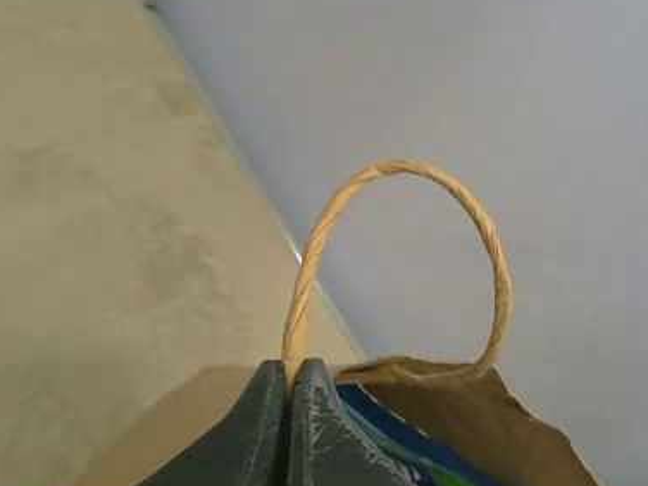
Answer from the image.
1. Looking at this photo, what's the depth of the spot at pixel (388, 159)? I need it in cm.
roughly 67.4 cm
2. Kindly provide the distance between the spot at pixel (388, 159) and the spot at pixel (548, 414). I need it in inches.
roughly 12.1 in
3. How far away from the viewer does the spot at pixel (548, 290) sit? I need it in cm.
roughly 63.6 cm
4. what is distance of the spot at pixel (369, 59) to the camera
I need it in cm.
roughly 65.0 cm
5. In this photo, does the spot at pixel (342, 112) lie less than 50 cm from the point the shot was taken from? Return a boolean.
false
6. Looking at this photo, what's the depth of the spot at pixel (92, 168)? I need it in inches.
roughly 22.7 in
